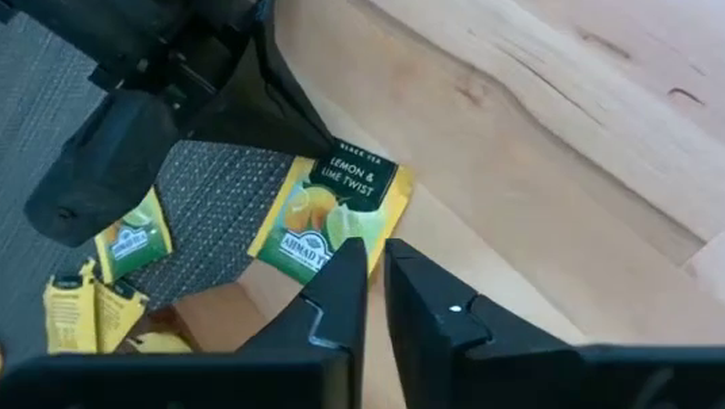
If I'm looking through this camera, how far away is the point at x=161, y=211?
27.6 centimeters

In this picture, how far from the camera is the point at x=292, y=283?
24.4 centimeters

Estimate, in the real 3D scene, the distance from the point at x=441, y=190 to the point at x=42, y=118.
31.4 centimeters

